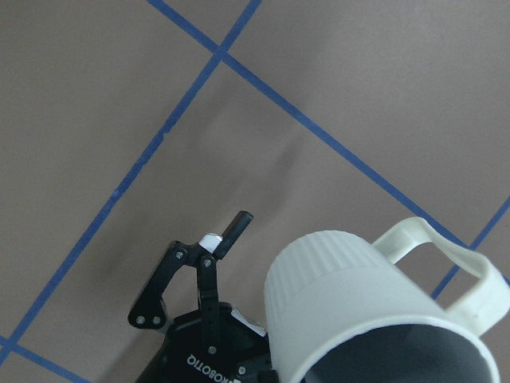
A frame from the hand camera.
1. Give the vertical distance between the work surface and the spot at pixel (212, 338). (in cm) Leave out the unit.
18.3
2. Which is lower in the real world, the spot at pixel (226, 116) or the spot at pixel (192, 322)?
spot at pixel (226, 116)
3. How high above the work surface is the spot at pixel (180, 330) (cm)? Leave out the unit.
18.1
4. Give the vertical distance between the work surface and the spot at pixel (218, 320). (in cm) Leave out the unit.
18.1
